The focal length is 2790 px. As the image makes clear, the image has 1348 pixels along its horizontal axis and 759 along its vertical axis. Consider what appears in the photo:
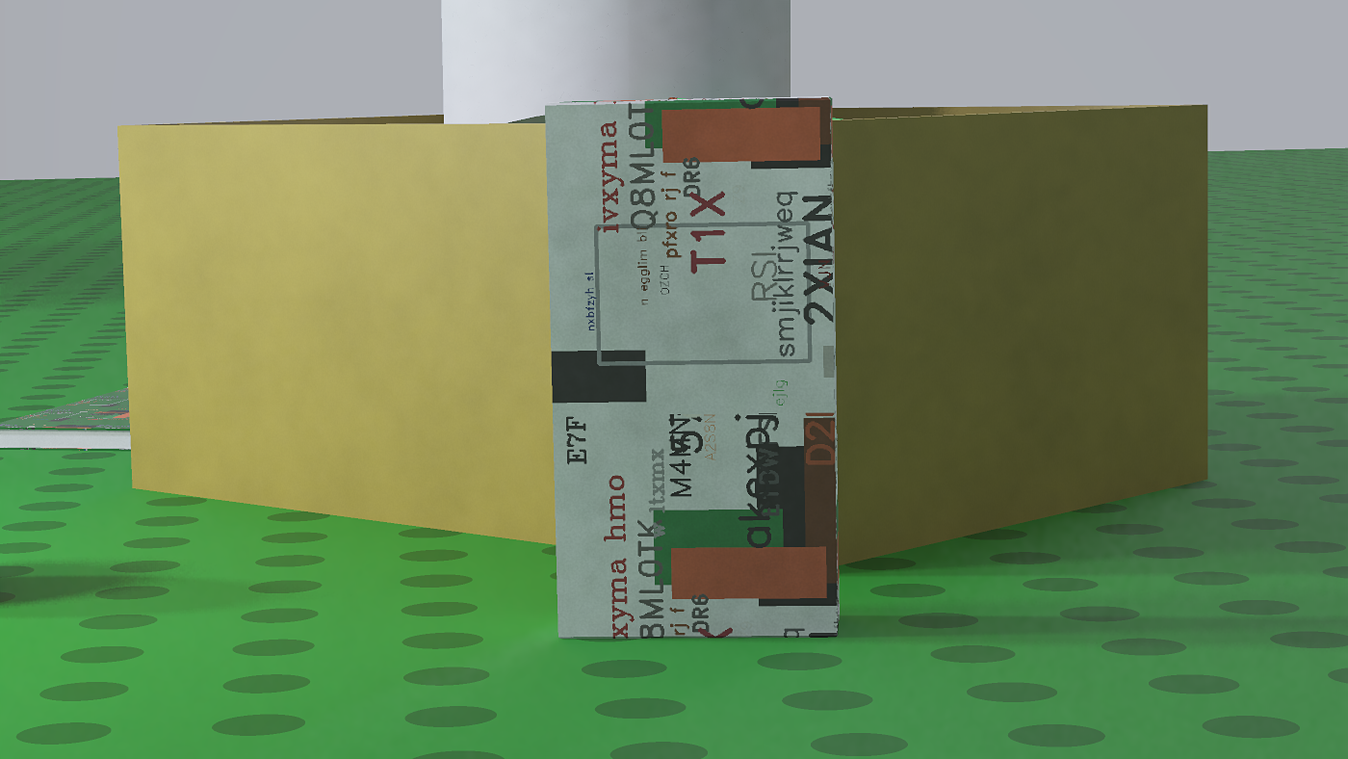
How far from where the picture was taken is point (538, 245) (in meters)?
1.121

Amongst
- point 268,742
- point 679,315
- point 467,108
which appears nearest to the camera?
point 268,742

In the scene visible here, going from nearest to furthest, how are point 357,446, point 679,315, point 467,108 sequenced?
point 679,315 < point 357,446 < point 467,108

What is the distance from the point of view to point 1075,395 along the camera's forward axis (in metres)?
1.186

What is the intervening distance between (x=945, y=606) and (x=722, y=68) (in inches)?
14.68

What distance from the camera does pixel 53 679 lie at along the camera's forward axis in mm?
894

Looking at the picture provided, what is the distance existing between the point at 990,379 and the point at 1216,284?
1.287 meters

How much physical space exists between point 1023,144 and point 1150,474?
177 millimetres

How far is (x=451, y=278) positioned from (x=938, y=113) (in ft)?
0.992

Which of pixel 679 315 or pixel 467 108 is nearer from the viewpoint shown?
pixel 679 315

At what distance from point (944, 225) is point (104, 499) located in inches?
16.64

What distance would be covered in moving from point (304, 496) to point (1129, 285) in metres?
0.373

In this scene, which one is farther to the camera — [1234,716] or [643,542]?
[643,542]

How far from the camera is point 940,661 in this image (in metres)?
0.894

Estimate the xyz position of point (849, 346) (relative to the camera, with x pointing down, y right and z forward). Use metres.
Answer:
(-0.013, 0.067, 1.068)

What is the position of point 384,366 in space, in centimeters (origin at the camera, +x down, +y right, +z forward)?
(-0.6, -12.3, 118.9)

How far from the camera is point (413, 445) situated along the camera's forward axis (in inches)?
46.51

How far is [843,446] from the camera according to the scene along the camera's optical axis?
1068 mm

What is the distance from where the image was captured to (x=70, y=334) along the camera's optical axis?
6.978 ft

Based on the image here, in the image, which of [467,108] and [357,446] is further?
[467,108]

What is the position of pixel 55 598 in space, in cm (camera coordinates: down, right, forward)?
(8.1, -22.9, 103.5)

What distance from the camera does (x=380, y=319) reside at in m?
1.188

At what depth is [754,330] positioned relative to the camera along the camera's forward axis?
925mm
